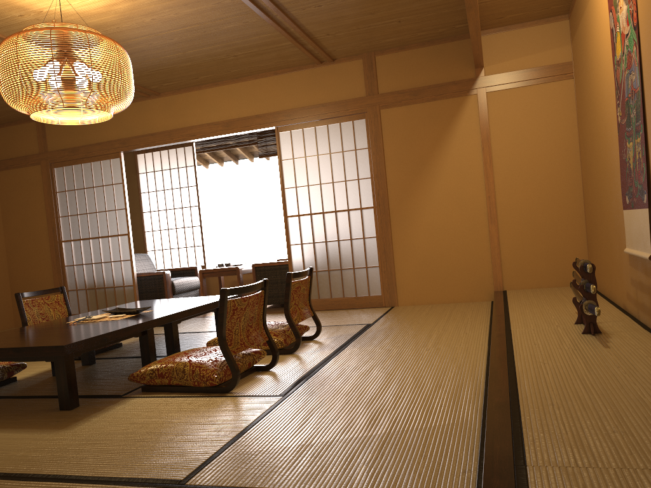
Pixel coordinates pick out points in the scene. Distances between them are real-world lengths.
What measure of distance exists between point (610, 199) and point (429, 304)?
207 cm

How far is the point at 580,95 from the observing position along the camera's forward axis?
474 centimetres

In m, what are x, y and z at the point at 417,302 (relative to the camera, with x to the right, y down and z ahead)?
(0.90, 0.46, 5.51)

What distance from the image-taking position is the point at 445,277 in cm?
542

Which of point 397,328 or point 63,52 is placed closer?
point 63,52

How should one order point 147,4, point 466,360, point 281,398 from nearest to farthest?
point 281,398
point 466,360
point 147,4

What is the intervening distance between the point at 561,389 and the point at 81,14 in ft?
12.9

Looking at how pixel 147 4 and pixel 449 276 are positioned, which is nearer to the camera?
pixel 147 4

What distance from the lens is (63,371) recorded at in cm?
288

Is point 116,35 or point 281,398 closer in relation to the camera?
point 281,398

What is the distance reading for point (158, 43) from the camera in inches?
186

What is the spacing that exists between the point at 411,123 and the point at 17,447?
14.0 ft

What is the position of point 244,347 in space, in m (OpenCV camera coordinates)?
(-0.43, 0.50, 3.02)

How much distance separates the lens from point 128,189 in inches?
329

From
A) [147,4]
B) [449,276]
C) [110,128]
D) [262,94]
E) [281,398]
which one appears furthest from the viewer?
[110,128]

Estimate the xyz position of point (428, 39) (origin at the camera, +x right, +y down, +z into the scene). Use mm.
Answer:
(959, -2021, 5267)

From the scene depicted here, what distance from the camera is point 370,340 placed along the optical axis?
3.97 metres

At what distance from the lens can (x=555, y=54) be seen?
16.5ft

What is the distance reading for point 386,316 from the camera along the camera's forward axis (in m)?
5.01

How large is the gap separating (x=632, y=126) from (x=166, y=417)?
2.82 metres

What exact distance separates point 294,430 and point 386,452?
45 centimetres

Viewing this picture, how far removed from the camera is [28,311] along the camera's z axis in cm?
457

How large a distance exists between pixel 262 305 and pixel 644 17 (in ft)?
8.00
